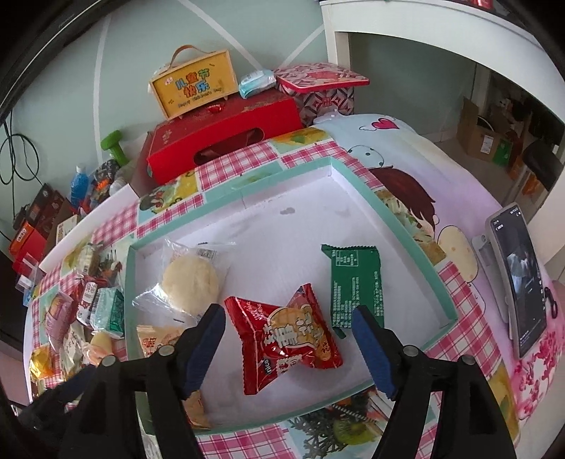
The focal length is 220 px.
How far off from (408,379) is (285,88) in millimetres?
544

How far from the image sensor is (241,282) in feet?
0.685

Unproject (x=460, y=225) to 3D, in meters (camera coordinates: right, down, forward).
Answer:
(0.206, -0.028, 0.196)

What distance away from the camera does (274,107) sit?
0.379 metres

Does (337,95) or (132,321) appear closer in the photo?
(132,321)

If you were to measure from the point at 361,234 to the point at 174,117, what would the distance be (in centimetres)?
57.4

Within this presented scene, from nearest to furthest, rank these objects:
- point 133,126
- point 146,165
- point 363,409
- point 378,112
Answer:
point 363,409, point 146,165, point 133,126, point 378,112

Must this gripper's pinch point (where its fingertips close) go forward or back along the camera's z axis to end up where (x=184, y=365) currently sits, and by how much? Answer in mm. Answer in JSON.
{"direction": "back", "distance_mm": 66}

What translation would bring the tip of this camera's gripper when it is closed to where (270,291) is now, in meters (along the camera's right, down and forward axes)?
(-0.016, 0.003, 0.069)

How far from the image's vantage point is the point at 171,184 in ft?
1.040

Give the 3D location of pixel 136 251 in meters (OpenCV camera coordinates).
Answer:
(-0.198, 0.003, 0.239)

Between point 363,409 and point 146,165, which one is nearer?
point 363,409

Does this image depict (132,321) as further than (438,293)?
Yes

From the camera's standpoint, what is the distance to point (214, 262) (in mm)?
200

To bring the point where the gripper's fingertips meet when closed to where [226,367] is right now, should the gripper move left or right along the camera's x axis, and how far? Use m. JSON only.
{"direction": "left", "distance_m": 0.054}

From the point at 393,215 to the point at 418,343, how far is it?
11.9cm

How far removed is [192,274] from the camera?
0.589ft

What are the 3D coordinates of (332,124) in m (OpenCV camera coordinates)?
(0.084, -0.229, 0.346)

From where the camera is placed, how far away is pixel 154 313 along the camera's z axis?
20.4cm

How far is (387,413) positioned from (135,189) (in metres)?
0.497

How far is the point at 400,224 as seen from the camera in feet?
0.594

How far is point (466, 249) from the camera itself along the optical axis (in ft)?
0.589

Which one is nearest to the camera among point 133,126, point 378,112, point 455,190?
point 455,190

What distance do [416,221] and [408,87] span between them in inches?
35.42

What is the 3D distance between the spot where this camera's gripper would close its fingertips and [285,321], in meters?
0.010

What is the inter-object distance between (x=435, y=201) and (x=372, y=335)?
22.2 cm

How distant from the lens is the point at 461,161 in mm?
905
